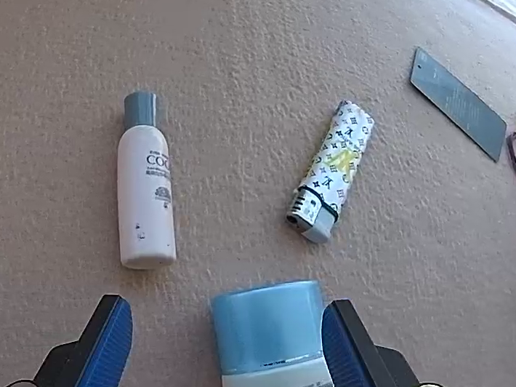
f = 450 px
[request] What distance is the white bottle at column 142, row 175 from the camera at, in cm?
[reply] 16.4
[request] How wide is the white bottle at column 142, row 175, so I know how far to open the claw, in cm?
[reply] 2.0
